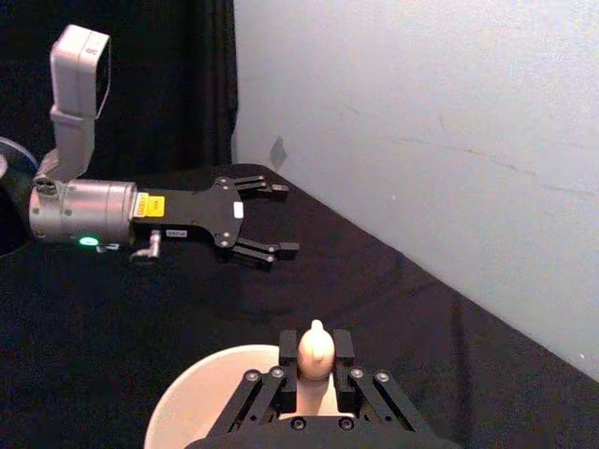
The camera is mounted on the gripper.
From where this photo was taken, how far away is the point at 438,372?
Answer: 36.3 cm
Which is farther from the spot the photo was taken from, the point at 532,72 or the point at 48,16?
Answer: The point at 48,16
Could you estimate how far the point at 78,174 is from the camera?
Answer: 27.6 cm
